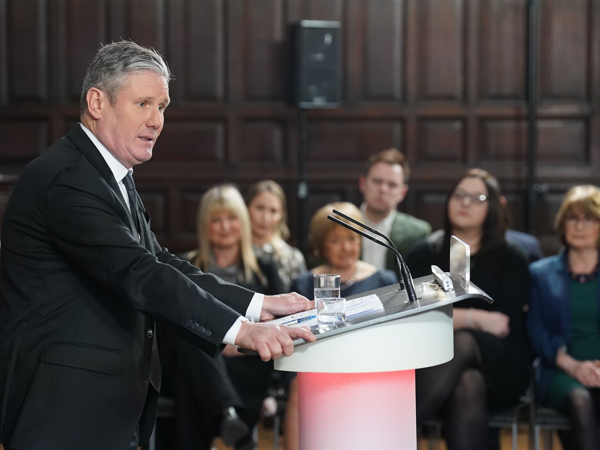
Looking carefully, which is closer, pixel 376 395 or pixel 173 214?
pixel 376 395

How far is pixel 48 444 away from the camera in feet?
11.3

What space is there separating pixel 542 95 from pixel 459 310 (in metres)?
4.86

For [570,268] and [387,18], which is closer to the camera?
[570,268]

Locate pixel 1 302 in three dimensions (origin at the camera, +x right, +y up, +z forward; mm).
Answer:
(-711, -185, 3632)

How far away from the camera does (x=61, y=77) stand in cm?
1146

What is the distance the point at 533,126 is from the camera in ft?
36.6

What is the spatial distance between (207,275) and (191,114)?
7375mm

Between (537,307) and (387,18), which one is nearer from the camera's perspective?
(537,307)

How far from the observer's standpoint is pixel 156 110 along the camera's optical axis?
12.6 feet

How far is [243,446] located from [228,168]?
512 cm

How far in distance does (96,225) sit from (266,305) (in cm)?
82

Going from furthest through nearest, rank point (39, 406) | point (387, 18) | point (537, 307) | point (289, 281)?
point (387, 18)
point (289, 281)
point (537, 307)
point (39, 406)

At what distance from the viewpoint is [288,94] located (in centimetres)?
1111

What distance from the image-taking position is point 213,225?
25.2 feet

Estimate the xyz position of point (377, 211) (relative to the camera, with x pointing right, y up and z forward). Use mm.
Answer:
(459, 82, 8990)

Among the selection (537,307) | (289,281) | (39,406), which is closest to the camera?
(39,406)

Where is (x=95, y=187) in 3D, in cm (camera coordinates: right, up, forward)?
(-47, 9, 353)

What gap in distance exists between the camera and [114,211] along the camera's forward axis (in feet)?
11.7

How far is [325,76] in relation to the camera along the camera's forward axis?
35.7 ft

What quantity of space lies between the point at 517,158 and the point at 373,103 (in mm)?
1162

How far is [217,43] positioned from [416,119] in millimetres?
1604

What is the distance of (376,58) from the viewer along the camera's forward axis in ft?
37.6
